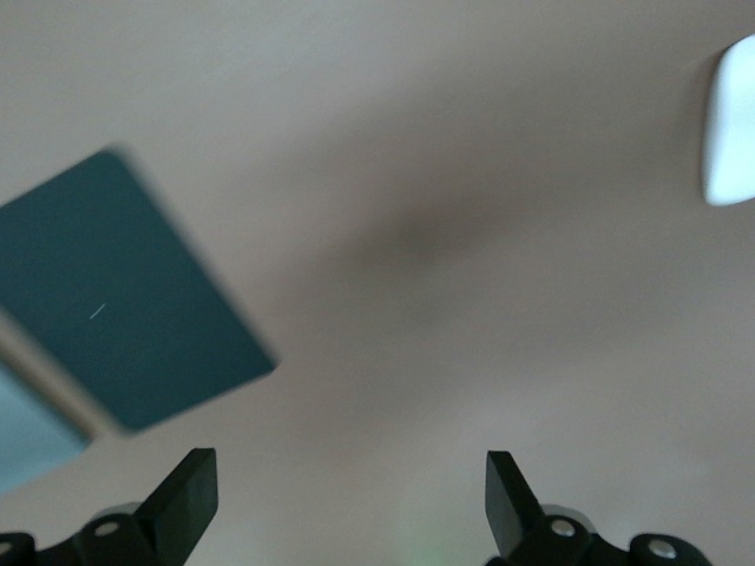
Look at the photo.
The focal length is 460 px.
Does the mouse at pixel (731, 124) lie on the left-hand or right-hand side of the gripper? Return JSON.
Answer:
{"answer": "right"}
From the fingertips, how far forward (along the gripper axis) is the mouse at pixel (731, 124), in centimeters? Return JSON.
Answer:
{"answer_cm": 16.2}
